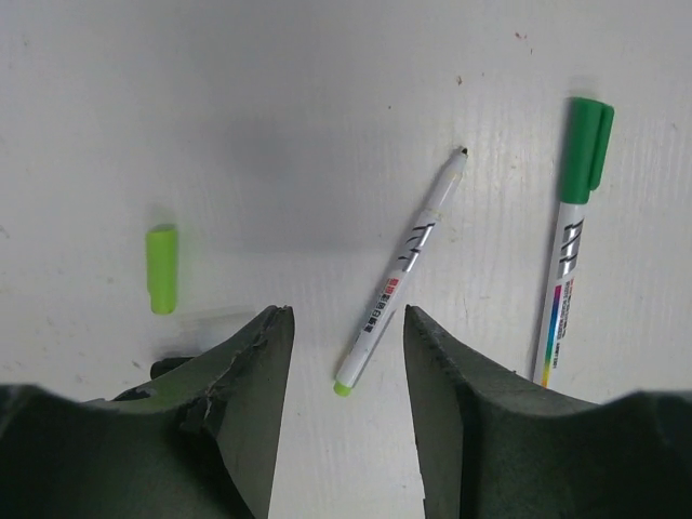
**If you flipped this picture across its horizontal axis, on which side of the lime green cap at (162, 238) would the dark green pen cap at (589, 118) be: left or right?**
Right.

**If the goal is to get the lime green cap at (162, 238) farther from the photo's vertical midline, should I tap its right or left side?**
Right.

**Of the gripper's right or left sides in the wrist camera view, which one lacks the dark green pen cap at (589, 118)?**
Left.

